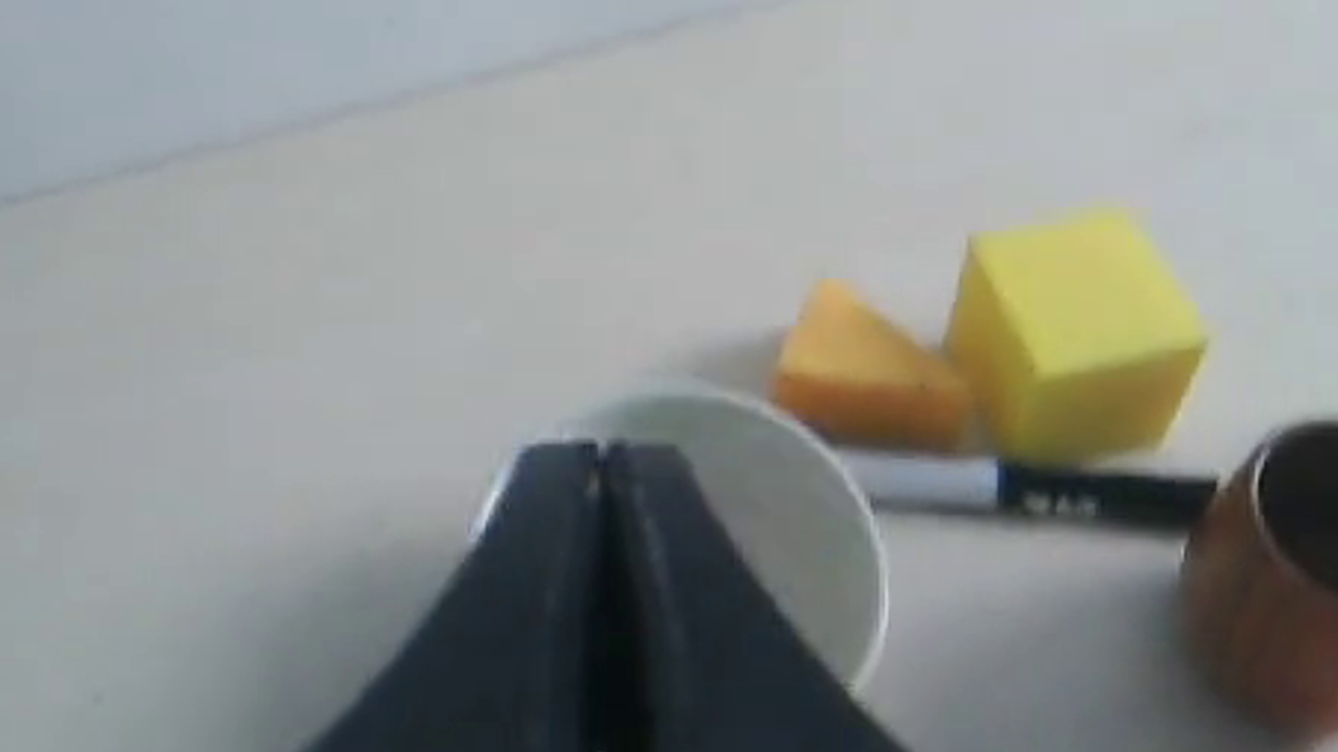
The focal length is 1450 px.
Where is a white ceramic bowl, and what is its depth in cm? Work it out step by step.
Location: (794, 510)
Edges: (627, 394), (886, 605)
Size in the image = √((886 - 627)² + (605 - 394)²) = 334 px
Physical size ≈ 10.7 cm
Distance = focal length × physical size / size in the image = 1450 × 10.7 / 334 = 46.5 cm
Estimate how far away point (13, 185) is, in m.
0.610
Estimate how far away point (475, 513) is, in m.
0.517
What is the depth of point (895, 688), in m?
0.473
